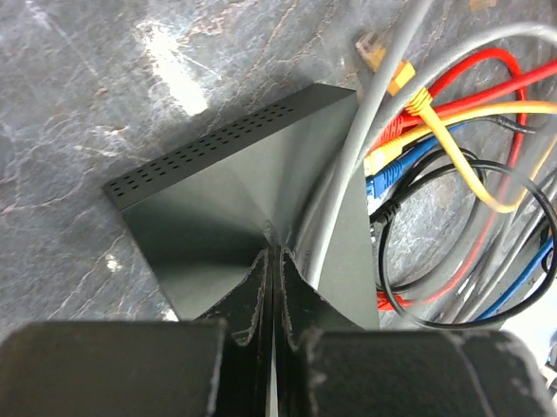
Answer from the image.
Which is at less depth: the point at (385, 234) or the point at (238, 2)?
the point at (238, 2)
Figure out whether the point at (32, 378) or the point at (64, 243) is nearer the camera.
the point at (32, 378)
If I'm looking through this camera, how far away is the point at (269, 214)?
14.5 centimetres
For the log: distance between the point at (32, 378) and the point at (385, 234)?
21.8 centimetres
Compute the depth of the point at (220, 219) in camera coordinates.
13.3 centimetres
